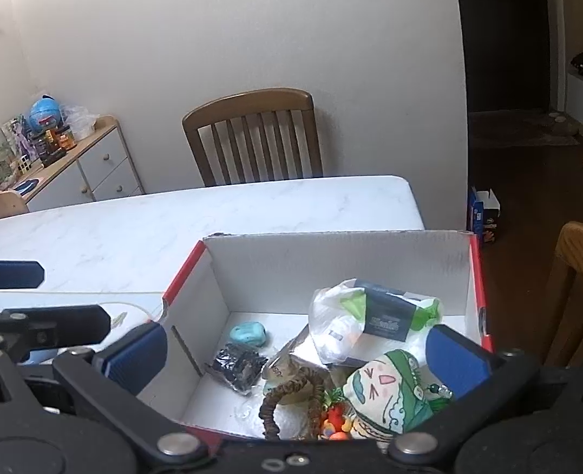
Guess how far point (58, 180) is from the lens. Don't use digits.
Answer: Four feet.
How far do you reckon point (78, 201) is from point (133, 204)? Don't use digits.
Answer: Two feet.
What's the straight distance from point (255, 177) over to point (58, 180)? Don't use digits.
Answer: Two feet.
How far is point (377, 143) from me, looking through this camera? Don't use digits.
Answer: Five feet.
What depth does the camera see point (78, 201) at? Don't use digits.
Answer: Four feet.
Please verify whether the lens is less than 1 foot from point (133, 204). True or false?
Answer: False.
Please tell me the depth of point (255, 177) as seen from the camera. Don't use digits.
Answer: Five feet.
